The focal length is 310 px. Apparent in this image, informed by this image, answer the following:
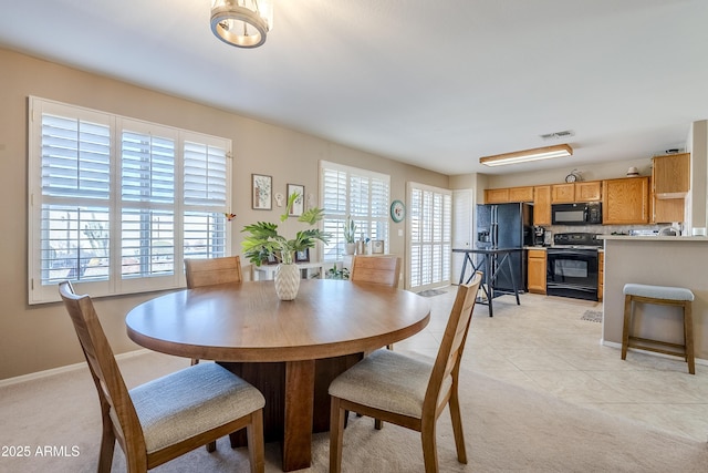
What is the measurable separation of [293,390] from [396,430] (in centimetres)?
80

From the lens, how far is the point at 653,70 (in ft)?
7.66

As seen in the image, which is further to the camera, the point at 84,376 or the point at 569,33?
the point at 84,376

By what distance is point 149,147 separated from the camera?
275 cm

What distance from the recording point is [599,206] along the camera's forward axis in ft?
17.5

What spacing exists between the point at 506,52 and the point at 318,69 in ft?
4.37

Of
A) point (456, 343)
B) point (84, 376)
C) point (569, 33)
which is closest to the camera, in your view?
point (456, 343)

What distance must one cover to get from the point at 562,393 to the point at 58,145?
4.05 m

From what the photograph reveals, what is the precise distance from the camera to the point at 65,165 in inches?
93.0

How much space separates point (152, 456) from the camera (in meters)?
0.99

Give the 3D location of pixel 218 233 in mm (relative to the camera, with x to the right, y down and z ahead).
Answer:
(-1386, -34, 3209)

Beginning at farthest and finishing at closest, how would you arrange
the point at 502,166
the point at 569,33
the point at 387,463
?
1. the point at 502,166
2. the point at 569,33
3. the point at 387,463

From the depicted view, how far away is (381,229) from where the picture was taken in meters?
5.14

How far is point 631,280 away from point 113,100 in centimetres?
488

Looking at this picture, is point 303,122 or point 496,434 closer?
point 496,434

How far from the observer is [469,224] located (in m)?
6.50

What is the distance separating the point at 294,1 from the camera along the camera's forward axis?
65.9 inches

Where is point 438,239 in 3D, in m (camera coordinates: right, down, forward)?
(1.72, 0.07, 6.37)

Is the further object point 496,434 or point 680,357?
point 680,357

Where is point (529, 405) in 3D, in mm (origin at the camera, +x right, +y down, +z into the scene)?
(1119, 1080, 2002)

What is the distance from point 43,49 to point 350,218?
3.35 m

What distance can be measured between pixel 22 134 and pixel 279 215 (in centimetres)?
215

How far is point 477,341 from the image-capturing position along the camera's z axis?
3166 mm
